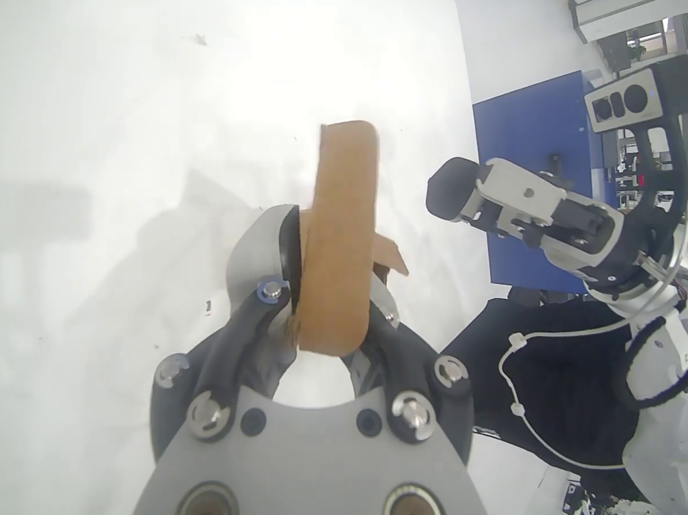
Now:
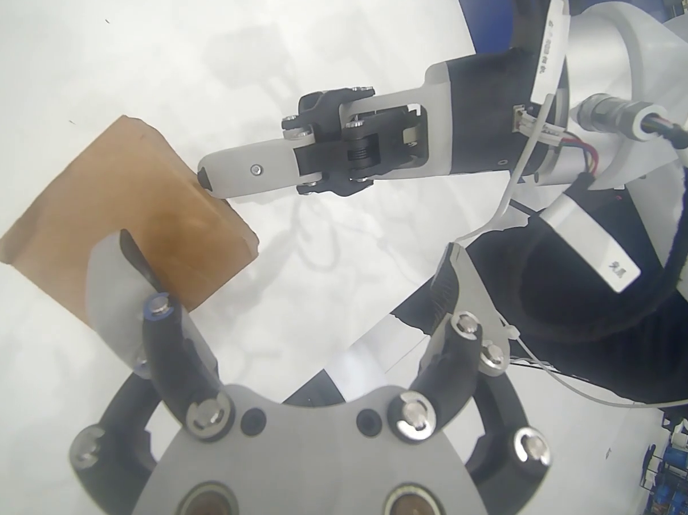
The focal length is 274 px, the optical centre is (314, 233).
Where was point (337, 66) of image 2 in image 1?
[410, 192]
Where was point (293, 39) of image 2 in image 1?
[390, 169]
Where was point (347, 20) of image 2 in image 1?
[419, 160]
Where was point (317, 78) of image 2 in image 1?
[399, 198]
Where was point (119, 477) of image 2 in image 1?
on the gripper
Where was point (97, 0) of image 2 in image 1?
[289, 119]
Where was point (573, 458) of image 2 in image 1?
out of view
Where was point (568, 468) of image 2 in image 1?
out of view
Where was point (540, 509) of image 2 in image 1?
out of view
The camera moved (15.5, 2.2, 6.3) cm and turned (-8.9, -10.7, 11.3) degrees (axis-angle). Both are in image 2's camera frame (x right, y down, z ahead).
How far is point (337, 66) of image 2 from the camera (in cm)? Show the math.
Same point in image 1: (410, 192)
Lens distortion: small
Corrected for the turn = (410, 192) rotated by (8.9, 10.7, -11.3) degrees = (462, 115)
Disparity in x = 462 - 337 = 125 px
Pixels from centre = 462 - 314 = 148 px
Depth = (focal length × move right - pixels from centre × move ahead) / disparity = (274 × 15.5 - 148 × 6.3) / 125 = (4247 - 932.4) / 125 = 3314.6 / 125 = 26.5 cm
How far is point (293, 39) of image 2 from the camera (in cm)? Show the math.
Same point in image 1: (390, 169)
Lens distortion: small
Corrected for the turn = (390, 169) rotated by (8.9, 10.7, -11.3) degrees = (434, 94)
Disparity in x = 434 - 293 = 141 px
Pixels from centre = 434 - 314 = 120 px
Depth = (focal length × move right - pixels from centre × move ahead) / disparity = (274 × 15.5 - 120 × 6.3) / 141 = (4247 - 756) / 141 = 3491 / 141 = 24.8 cm
